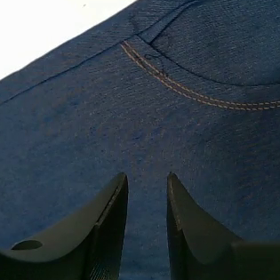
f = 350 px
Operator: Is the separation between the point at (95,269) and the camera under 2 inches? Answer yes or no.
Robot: No
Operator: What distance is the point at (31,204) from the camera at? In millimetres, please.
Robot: 306 millimetres
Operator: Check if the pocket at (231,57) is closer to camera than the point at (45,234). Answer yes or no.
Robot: No
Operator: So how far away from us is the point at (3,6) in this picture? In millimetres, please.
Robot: 269 millimetres
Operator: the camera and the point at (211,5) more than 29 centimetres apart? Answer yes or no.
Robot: No
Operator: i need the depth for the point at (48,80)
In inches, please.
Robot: 10.4 inches
